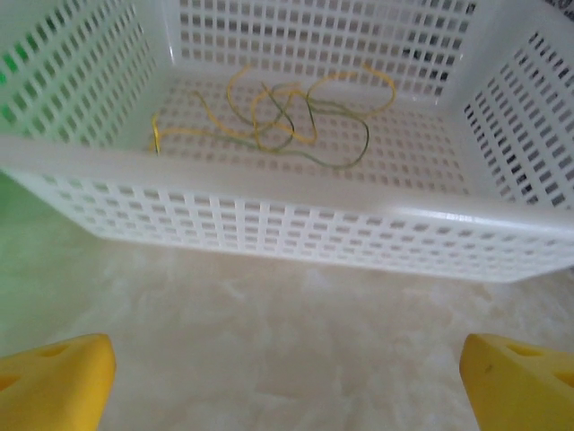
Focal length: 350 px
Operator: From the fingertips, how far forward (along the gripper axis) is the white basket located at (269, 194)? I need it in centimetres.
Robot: Around 4.0 cm to go.
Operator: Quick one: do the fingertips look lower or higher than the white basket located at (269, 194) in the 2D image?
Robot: In the 2D image, the fingertips appear lower than the white basket located at (269, 194).
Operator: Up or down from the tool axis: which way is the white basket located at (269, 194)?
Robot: Move the gripper up.
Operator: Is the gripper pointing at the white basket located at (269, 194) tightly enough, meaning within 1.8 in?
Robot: Yes.
